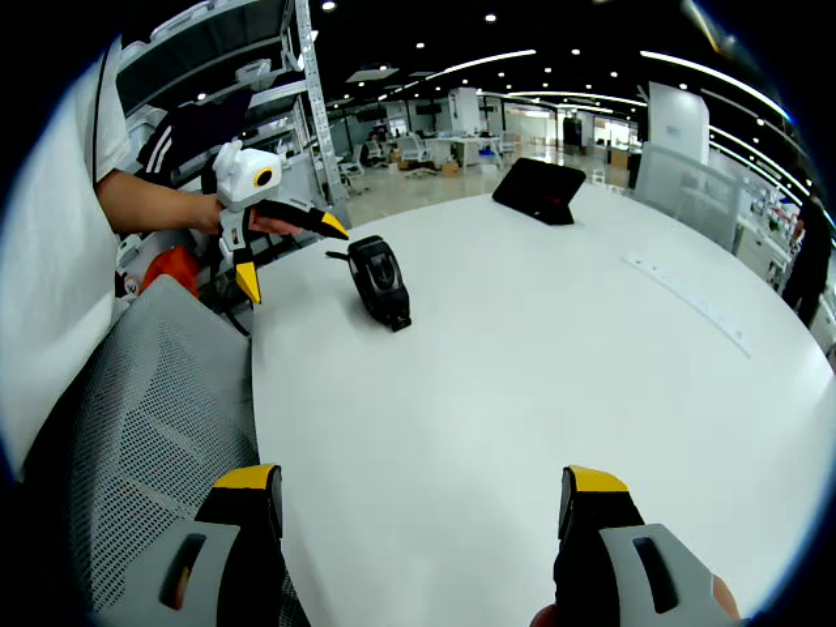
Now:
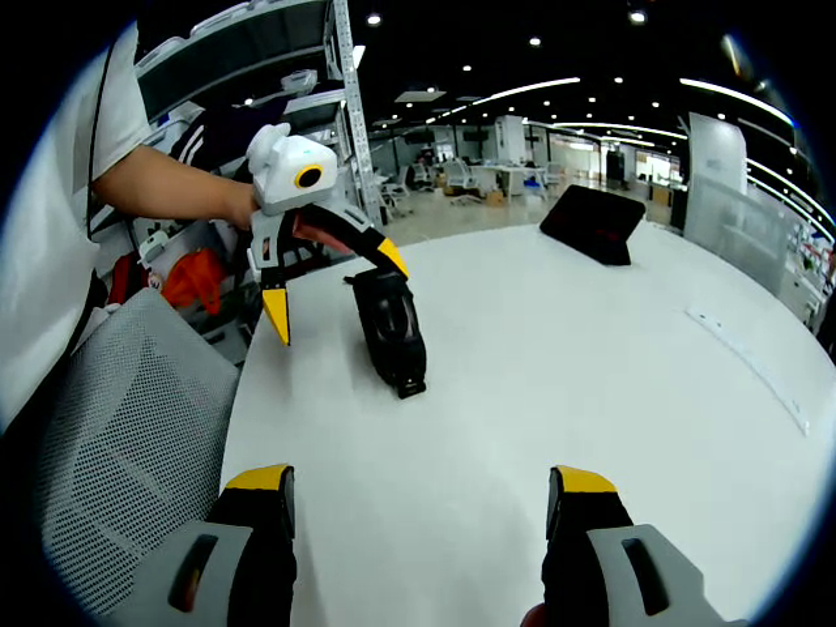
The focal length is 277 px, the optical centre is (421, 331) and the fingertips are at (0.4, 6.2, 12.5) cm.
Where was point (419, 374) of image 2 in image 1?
[405, 313]
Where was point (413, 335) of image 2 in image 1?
[398, 284]
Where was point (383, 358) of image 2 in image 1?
[376, 304]
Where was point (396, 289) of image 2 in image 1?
[384, 251]
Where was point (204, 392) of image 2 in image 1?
[223, 360]
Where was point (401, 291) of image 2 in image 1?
[388, 252]
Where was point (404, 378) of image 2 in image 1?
[395, 316]
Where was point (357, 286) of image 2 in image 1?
[352, 254]
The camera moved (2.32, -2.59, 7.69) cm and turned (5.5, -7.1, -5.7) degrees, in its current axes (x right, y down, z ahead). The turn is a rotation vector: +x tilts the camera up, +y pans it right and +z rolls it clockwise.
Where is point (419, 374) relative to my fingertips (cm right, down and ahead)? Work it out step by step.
In image 1: (405, 313)
Lens distortion: small
Without the rotation = (405, 313) rotated by (-5.5, 7.1, 5.7) degrees = (440, 340)
Shift in y = 340 - 374 = -34 px
Pixels from centre = 340 - 331 = 9 px
Depth = (focal length · move down - pixels from centre · move ahead) / shift = (277 · (-2.59) - 9 · 7.69) / (-34) = (-717.43 - 69.21) / (-34) = -786.64 / (-34) = 23.1 cm
Right of the camera = (x - centre x) · depth / focal length = (419 - 421) · 23.1 / 277 = -0.2 cm
Down from the camera = (y - centre y) · depth / focal length = (374 - 331) · 23.1 / 277 = 3.6 cm
Offset = (right, down, depth) - fingertips = (-0.2, 3.6, 23.1) - (0.4, 6.2, 12.5) = (-0.6, -2.6, 10.6) cm
Between the fingers? no
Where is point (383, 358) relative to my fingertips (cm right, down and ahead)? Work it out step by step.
In image 1: (376, 304)
Lens distortion: small
Without the rotation = (376, 304) rotated by (-5.5, 7.1, 5.7) degrees = (412, 328)
Shift in y = 328 - 358 = -30 px
Pixels from centre = 328 - 331 = -3 px
Depth = (focal length · move down - pixels from centre · move ahead) / shift = (277 · (-2.59) - (-3) · 7.69) / (-30) = (-717.43 - (-23.07)) / (-30) = -694.36 / (-30) = 23.1 cm
Right of the camera = (x - centre x) · depth / focal length = (383 - 421) · 23.1 / 277 = -3.2 cm
Down from the camera = (y - centre y) · depth / focal length = (358 - 331) · 23.1 / 277 = 2.3 cm
Offset = (right, down, depth) - fingertips = (-3.2, 2.3, 23.1) - (0.4, 6.2, 12.5) = (-3.6, -3.9, 10.6) cm
Between the fingers? no
